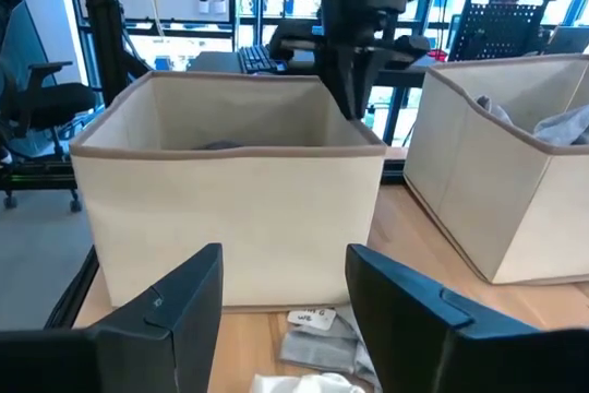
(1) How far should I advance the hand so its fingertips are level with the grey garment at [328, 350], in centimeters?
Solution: For the fingertips to be even with the grey garment at [328, 350], the arm must advance 19.8 cm.
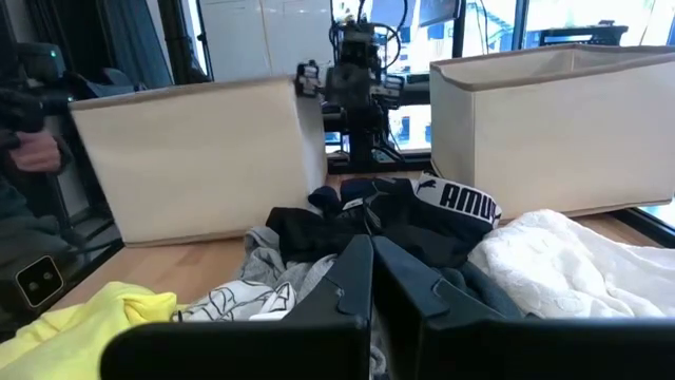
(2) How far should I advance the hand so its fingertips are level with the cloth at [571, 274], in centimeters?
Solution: For the fingertips to be even with the cloth at [571, 274], the arm must advance 16.0 cm.
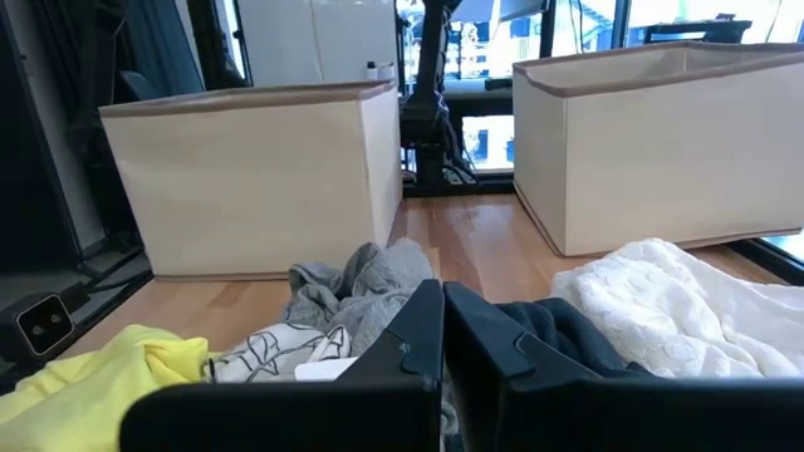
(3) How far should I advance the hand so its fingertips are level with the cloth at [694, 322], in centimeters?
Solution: For the fingertips to be even with the cloth at [694, 322], the arm must advance 14.4 cm.
